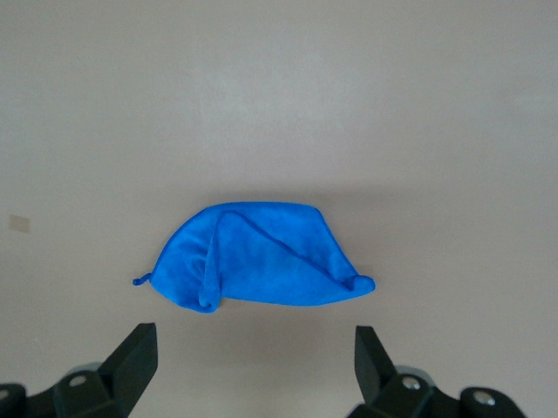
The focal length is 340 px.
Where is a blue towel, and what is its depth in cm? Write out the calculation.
Pixel: (256, 252)
Edges: (248, 202), (255, 301)
Size in pixels = sqrt((255 - 248)**2 + (301 - 202)**2) = 99 px
Real size ~ 15.1 cm
Depth = focal length * real size / size in pixels = 340 * 15.1 / 99 = 51.9 cm
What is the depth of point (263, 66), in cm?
46.6
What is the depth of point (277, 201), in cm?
50.2
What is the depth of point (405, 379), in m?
0.107
